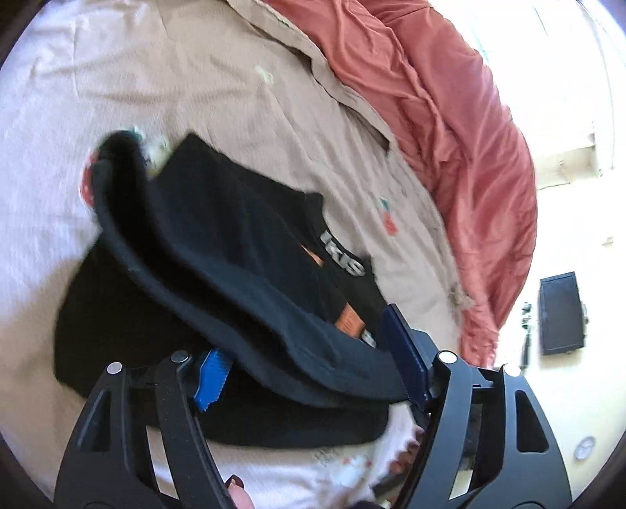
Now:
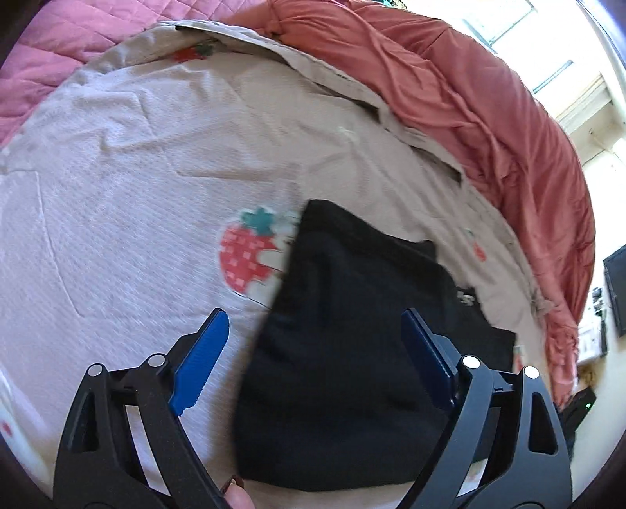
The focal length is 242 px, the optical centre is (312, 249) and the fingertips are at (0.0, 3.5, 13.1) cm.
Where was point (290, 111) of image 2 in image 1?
[208, 44]
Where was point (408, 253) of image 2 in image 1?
[282, 198]
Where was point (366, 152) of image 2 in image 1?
[275, 94]
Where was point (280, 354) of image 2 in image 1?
[113, 270]
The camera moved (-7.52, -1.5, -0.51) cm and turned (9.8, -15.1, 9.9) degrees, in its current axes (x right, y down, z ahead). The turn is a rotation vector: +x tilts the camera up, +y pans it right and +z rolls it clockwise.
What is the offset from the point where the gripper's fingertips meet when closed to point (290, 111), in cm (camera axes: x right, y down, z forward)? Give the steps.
Same point in image 1: (208, 44)
Lens distortion: too large to triangulate
Depth ≈ 26.6 cm
Right of the camera ≈ -2.7 cm
Down from the camera ≈ -17.3 cm
Offset = (right, down, depth) - fingertips = (-2.7, -17.3, 26.6) - (0.0, 3.5, 13.1) = (-2.7, -20.8, 13.5) cm
Would the fingertips close on that exact spot? no
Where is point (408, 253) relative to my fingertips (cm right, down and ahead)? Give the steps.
Same point in image 1: (282, 198)
Lens distortion: too large to triangulate
Depth ≈ 20.9 cm
Right of the camera ≈ 8.8 cm
Down from the camera ≈ 0.3 cm
Offset = (right, down, depth) - fingertips = (8.8, 0.3, 20.9) - (0.0, 3.5, 13.1) = (8.8, -3.2, 7.8) cm
Would the fingertips close on that exact spot? no
